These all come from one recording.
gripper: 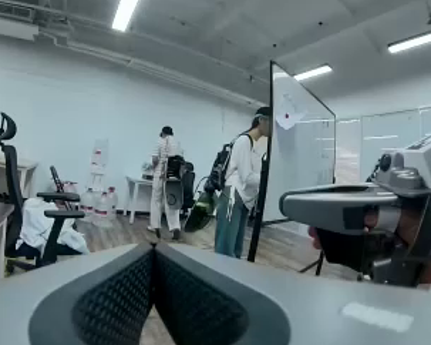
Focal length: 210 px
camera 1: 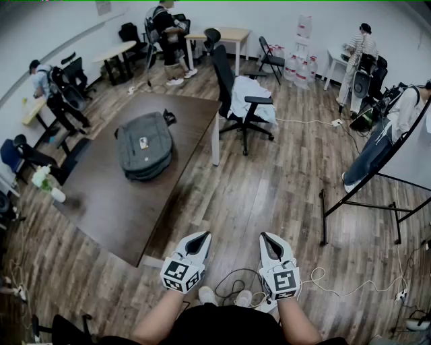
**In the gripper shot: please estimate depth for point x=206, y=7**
about 2.74 meters

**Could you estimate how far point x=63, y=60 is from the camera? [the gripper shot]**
about 2.68 meters

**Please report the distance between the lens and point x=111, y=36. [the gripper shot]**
about 2.97 meters

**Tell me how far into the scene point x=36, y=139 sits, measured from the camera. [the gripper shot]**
about 2.56 meters

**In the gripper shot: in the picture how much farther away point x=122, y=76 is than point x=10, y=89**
about 1.18 meters

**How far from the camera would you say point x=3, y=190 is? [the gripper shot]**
about 2.25 meters

